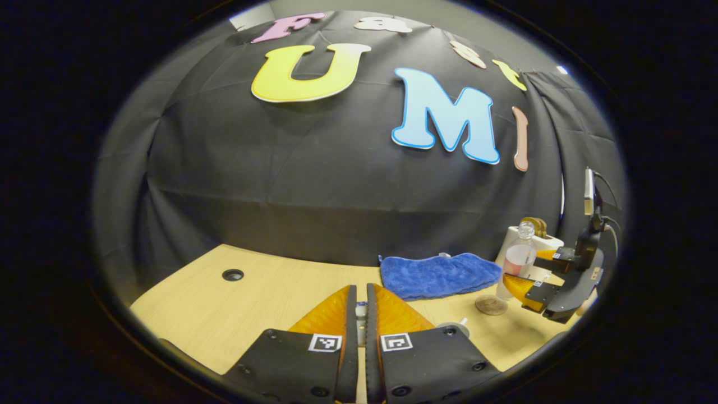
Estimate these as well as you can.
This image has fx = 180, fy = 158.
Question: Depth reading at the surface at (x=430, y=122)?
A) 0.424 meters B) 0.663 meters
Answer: A

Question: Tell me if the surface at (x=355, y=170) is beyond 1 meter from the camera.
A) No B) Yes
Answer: A

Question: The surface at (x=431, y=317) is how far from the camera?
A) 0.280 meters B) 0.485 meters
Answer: A

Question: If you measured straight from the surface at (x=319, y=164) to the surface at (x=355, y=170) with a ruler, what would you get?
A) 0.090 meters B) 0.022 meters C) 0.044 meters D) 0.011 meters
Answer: A

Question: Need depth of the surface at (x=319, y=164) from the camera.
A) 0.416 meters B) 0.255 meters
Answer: A

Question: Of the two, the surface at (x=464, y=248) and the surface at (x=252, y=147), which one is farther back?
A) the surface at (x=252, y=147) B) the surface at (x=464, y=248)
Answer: B

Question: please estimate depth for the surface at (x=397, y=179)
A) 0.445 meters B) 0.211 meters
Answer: A

